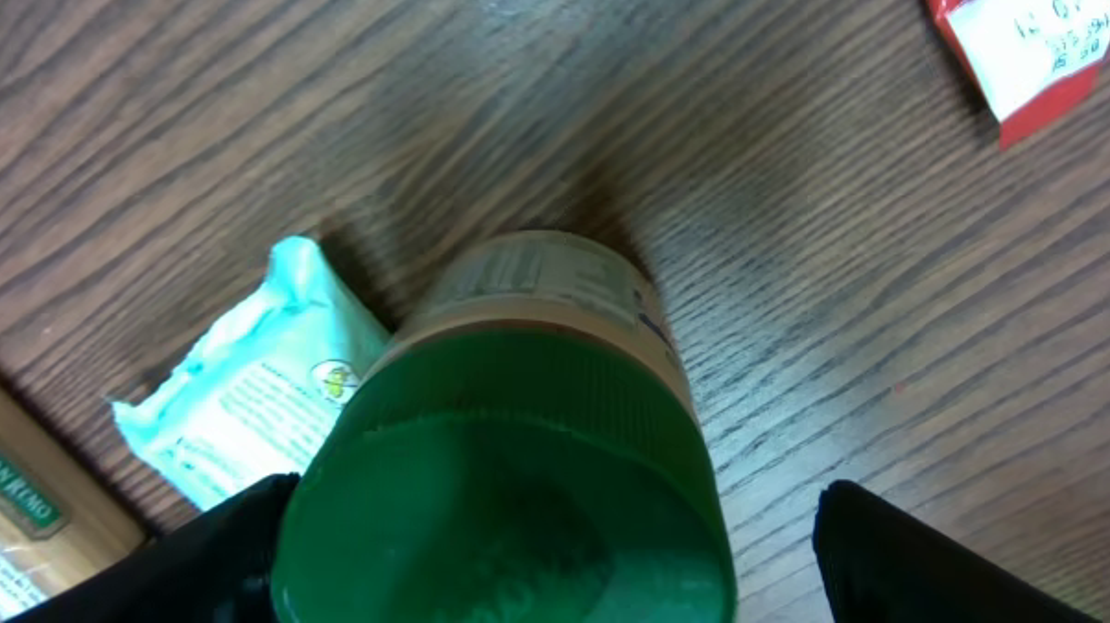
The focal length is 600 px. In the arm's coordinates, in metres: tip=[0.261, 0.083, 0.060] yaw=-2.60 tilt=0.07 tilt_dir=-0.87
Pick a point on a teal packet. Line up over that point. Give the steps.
Teal packet: pixel (233, 423)
Spot straight below the gripper: (565, 508)
Error right in the picture: about -0.080 m
Error up in the picture: about -0.013 m, after correcting for the viewing angle (in raw pixels, the point is above the landing spot)
Picture right, in the arm's axes = (cos(yaw), sin(yaw)) = (cos(-2.60), sin(-2.60)) = (-0.857, -0.516)
Picture up, in the arm's axes = (-sin(yaw), cos(yaw)) = (0.516, -0.857)
Move = error right * picture right + error up * picture up = -0.080 * (-0.857, -0.516) + (-0.013) * (0.516, -0.857) = (0.062, 0.052) m
Target = tip + move = (0.261, 0.083) + (0.062, 0.052) = (0.323, 0.135) m
Length of the move = sqrt(0.062^2 + 0.052^2) = 0.081 m
Lined up to begin with (within 0.02 m)? 0.081 >= 0.02, so no
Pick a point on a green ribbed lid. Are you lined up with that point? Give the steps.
Green ribbed lid: pixel (504, 502)
Spot straight below the gripper: (565, 508)
Error right in the picture: about -0.007 m
Error up in the picture: about 0.015 m
Picture right, in the arm's axes = (cos(yaw), sin(yaw)) = (cos(-2.60), sin(-2.60)) = (-0.857, -0.516)
Picture up, in the arm's axes = (-sin(yaw), cos(yaw)) = (0.516, -0.857)
Move = error right * picture right + error up * picture up = -0.007 * (-0.857, -0.516) + 0.015 * (0.516, -0.857) = (0.014, -0.009) m
Target = tip + move = (0.261, 0.083) + (0.014, -0.009) = (0.275, 0.074) m
Length of the move = sqrt(0.014^2 + (-0.009)^2) = 0.017 m
Lined up (within 0.02 m)? 0.017 < 0.02, so yes
